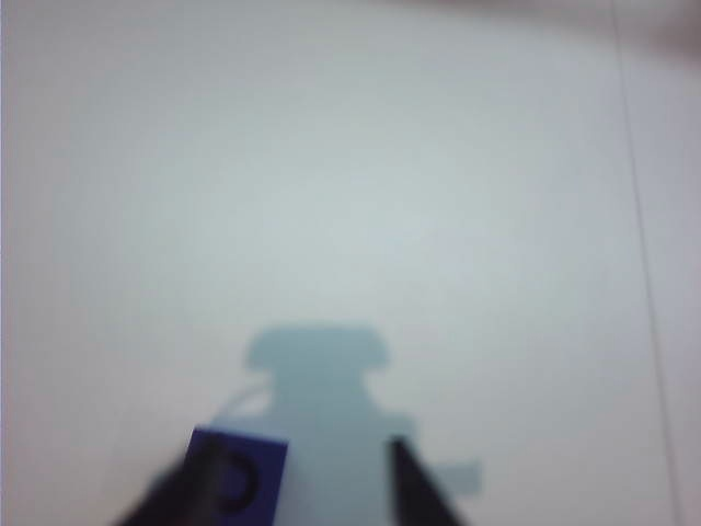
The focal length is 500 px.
(1) How far do I need to slide sideways to line up with the purple block?
Solution: Left 0.048 m.
(2) Along the gripper's forward direction, how far do the fingertips have left to the purple block?
Solution: 0.101 m.
(3) Which way, up or down in its own camera frame, should the end effector shift to point directly at the purple block?
Solution: Down.
